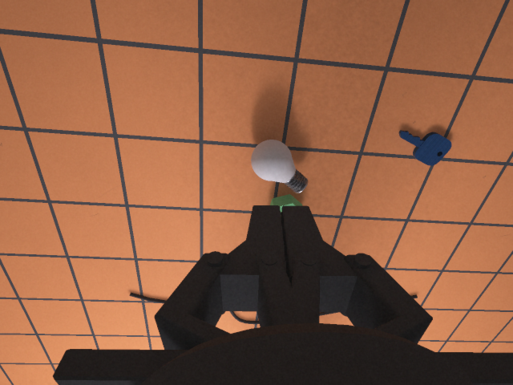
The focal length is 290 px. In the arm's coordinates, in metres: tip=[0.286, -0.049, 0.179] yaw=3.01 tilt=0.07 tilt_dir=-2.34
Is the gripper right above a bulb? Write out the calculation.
Bulb: at (277, 165)
Going straight down, the gripper lands at: (262, 124)
Gap right in the picture ~ 0.008 m
Gap up in the picture ~ -0.018 m
Picture right, in the arm's axes = (cos(yaw), sin(yaw)) = (cos(3.01), sin(3.01)) = (-0.991, 0.131)
Picture up, in the arm's axes = (-sin(yaw), cos(yaw)) = (-0.131, -0.991)
Move = gap right * picture right + gap up * picture up = 0.008 * (-0.991, 0.131) + (-0.018) * (-0.131, -0.991) = (-0.006, 0.019) m
Goal = tip + move = (0.286, -0.049) + (-0.006, 0.019) = (0.280, -0.030) m
Length of the move = sqrt((-0.006)**2 + 0.019**2) = 0.01992 m
Lined up (within 0.02 m)? 0.01992 < 0.02, so yes
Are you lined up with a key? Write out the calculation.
Key: at (428, 147)
Going straight down, the gripper lands at: (262, 124)
Gap right in the picture ~ 0.122 m
Gap up in the picture ~ -0.016 m
Picture right, in the arm's axes = (cos(yaw), sin(yaw)) = (cos(3.01), sin(3.01)) = (-0.991, 0.131)
Picture up, in the arm's axes = (-sin(yaw), cos(yaw)) = (-0.131, -0.991)
Move = gap right * picture right + gap up * picture up = 0.122 * (-0.991, 0.131) + (-0.016) * (-0.131, -0.991) = (-0.119, 0.032) m
Goal = tip + move = (0.286, -0.049) + (-0.119, 0.032) = (0.167, -0.017) m
Length of the move = sqrt((-0.119)**2 + 0.032**2) = 0.123 m
Lined up (within 0.02 m)? 0.123 >= 0.02, so no
